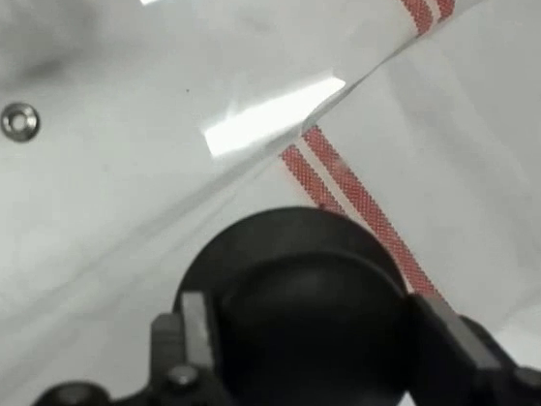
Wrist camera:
Q1. Looking at this photo, what's the depth of the lid near [99, 220], in cm? Reply in plain English.
A1. I'd estimate 31.7 cm.

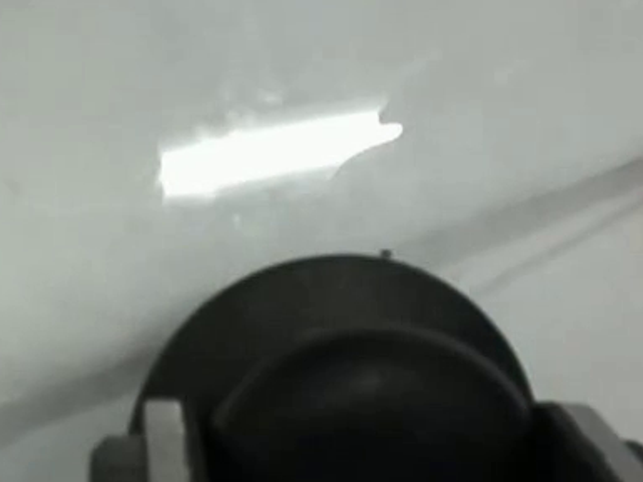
Q2. Looking at this photo, what's the depth of point [19, 87], in cm? Reply in plain English.
A2. I'd estimate 20.2 cm.

